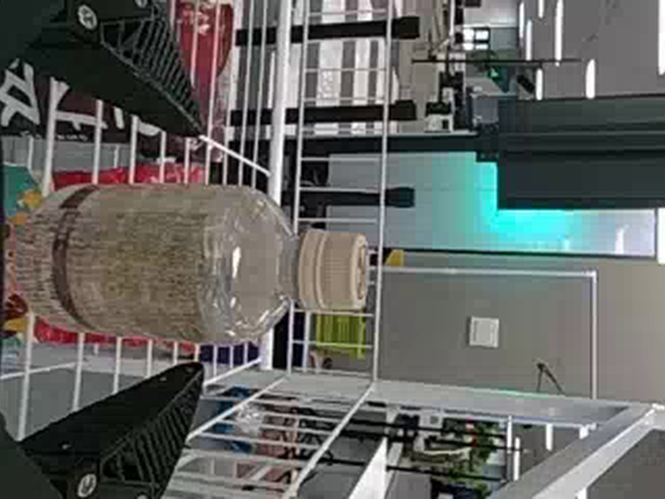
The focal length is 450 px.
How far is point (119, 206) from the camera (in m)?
0.163
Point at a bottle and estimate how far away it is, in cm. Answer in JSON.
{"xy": [167, 263], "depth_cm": 15.2}
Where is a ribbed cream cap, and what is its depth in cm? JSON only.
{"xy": [333, 263], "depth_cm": 16.1}
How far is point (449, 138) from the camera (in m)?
1.289
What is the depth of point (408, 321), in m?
2.041
